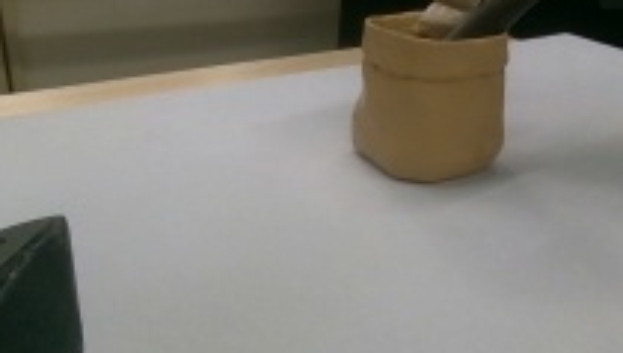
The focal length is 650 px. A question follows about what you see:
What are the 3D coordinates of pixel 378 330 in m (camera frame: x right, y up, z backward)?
(0.025, -0.057, -0.235)

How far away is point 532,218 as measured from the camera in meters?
0.319

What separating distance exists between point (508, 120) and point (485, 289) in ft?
0.683

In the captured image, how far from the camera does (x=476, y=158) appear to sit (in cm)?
34.9

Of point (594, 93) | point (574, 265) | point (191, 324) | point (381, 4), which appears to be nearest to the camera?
point (191, 324)

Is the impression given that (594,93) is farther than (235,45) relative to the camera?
No

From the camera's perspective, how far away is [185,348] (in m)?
0.220

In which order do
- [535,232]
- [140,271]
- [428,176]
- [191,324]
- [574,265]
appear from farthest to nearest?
[428,176]
[535,232]
[574,265]
[140,271]
[191,324]

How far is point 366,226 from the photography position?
302mm

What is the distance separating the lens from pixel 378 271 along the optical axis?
10.61 inches

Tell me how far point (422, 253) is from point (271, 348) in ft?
0.301

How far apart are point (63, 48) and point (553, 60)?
119.6 cm

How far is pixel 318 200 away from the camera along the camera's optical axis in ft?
1.051

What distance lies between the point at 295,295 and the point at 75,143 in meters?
0.177

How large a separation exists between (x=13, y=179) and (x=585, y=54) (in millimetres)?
512

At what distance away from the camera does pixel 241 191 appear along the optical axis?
0.324 m

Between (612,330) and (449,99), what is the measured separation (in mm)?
135

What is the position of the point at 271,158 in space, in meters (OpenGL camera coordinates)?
(-0.022, 0.010, -0.361)

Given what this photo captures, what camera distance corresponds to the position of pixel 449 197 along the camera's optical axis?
33.5 centimetres

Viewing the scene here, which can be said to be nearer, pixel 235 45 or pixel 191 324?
pixel 191 324

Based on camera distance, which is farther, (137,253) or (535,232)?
(535,232)

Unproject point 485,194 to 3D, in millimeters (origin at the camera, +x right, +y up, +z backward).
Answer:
(92, -10, -340)

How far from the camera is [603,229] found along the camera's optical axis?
1.029ft
